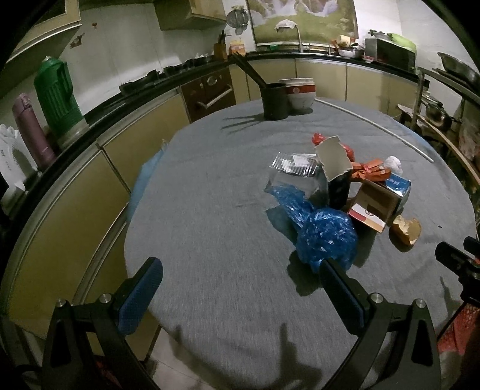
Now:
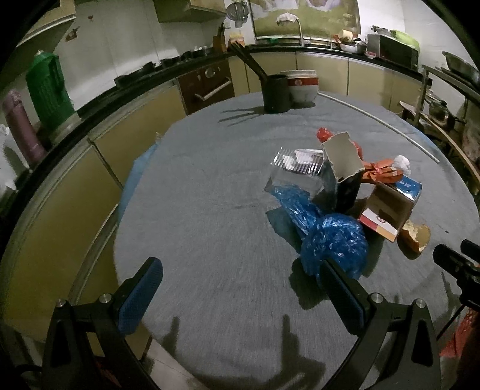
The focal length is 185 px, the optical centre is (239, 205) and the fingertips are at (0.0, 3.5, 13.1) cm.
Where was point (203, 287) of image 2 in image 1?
[206, 278]
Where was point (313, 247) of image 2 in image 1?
[307, 237]
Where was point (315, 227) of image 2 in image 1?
[308, 220]
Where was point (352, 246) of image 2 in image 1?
[340, 234]
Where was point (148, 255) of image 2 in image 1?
[151, 253]
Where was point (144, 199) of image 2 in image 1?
[151, 201]
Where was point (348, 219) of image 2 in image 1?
[338, 213]
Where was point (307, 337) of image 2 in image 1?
[304, 322]
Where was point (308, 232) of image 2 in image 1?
[303, 225]
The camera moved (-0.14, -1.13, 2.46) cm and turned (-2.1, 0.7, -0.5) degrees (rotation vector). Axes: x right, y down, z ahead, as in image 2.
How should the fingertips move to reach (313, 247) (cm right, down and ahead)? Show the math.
Match in image 1: (307, 237)
Lens distortion: too large to triangulate
Estimated depth ≈ 14.9 cm
Right of the camera ≈ 6.5 cm
Down from the camera ≈ 3.7 cm
From the fingertips = (right, down, depth) - fingertips = (6.5, 3.7, 14.9) - (0.0, 3.5, 13.1) = (6.5, 0.2, 1.8) cm
Would closing now pinch that exact spot? no
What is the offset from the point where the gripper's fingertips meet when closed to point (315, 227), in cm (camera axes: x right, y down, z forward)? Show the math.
Match in image 1: (308, 220)
Lens distortion: too large to triangulate
Estimated depth ≈ 16.0 cm
Right of the camera ≈ 7.0 cm
Down from the camera ≈ 2.0 cm
From the fingertips = (right, down, depth) - fingertips = (7.0, 2.0, 16.0) - (0.0, 3.5, 13.1) = (7.0, -1.5, 2.9) cm
Would closing now pinch that exact spot? no
